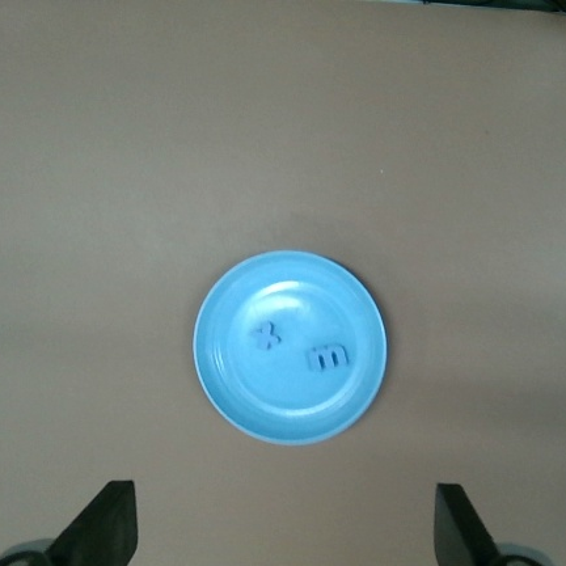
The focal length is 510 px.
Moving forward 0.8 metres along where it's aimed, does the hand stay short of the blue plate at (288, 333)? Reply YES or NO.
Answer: NO
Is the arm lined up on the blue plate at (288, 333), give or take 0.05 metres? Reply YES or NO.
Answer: YES
